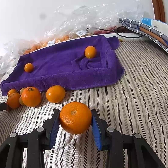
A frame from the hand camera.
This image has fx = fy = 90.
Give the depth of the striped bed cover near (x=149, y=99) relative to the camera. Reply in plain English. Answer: Looks like 12.8 centimetres.
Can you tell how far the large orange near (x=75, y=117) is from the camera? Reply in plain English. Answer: About 9.5 centimetres from the camera.
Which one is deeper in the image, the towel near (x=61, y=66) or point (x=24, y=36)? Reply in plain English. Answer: I'd go with point (x=24, y=36).
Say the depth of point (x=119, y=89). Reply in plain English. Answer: Looks like 16.0 centimetres.
